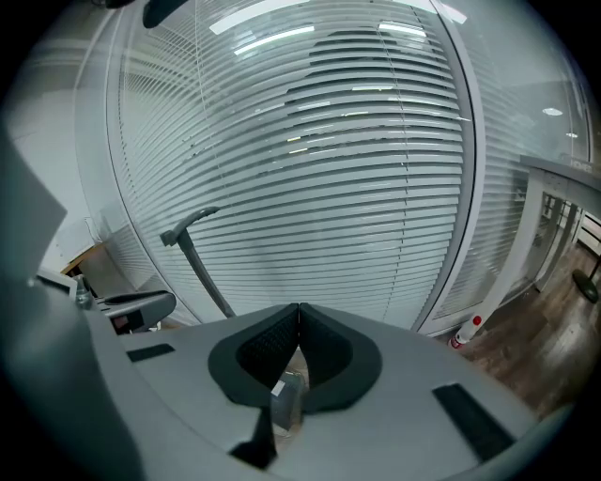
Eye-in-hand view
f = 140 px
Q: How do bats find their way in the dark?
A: Many bats use echolocation, making sounds and listening for the echoes.
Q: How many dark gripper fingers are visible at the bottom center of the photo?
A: Two fingers
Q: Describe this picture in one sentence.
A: A wide-angle view from above a pale surface shows a dark gripper at the bottom, a grey T-shaped object behind it, and a large glass panel with white slats and a wood-look floor to the right.
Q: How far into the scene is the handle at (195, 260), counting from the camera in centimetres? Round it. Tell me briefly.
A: Close to 19 centimetres.
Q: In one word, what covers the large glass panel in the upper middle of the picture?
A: Blinds
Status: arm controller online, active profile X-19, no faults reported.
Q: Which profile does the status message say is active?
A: X-19
